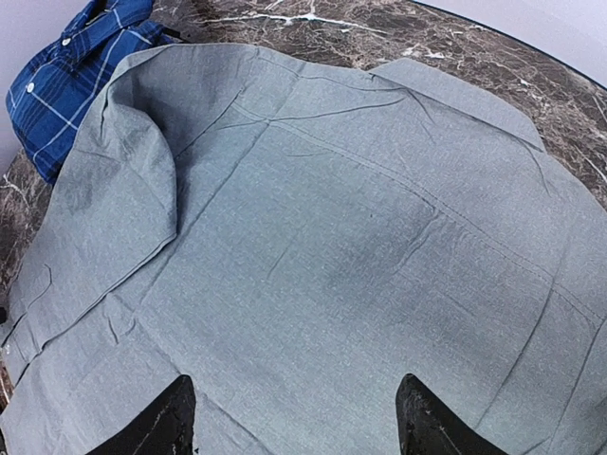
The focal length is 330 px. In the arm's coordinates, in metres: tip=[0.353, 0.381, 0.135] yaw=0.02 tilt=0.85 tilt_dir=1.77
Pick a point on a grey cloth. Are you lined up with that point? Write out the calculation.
Grey cloth: at (281, 229)
Going straight down, the gripper lands at: (332, 371)
Gap right in the picture ≈ -0.035 m
Gap up in the picture ≈ 0.104 m
Picture right, in the arm's axes = (cos(yaw), sin(yaw)) = (cos(0.02), sin(0.02)) = (1.000, 0.020)
Picture up, in the arm's axes = (-sin(yaw), cos(yaw)) = (-0.020, 1.000)
Move = gap right × picture right + gap up × picture up = -0.035 × (1.000, 0.020) + 0.104 × (-0.020, 1.000) = (-0.037, 0.103) m
Target = tip + move = (0.353, 0.381) + (-0.037, 0.103) = (0.316, 0.484) m
Distance to move = √((-0.037)² + 0.103²) = 0.109 m
Lined up (within 0.02 m)? 0.109 ≥ 0.02, so no
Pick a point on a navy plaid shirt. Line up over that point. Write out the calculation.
Navy plaid shirt: at (53, 90)
Going straight down, the gripper lands at: (332, 371)
Gap right in the picture ≈ -0.289 m
Gap up in the picture ≈ 0.265 m
Picture right, in the arm's axes = (cos(yaw), sin(yaw)) = (cos(0.02), sin(0.02)) = (1.000, 0.020)
Picture up, in the arm's axes = (-sin(yaw), cos(yaw)) = (-0.020, 1.000)
Move = gap right × picture right + gap up × picture up = -0.289 × (1.000, 0.020) + 0.265 × (-0.020, 1.000) = (-0.294, 0.259) m
Target = tip + move = (0.353, 0.381) + (-0.294, 0.259) = (0.059, 0.640) m
Distance to move = √((-0.294)² + 0.259²) = 0.392 m
Lined up to begin with (within 0.02 m)? 0.392 ≥ 0.02, so no
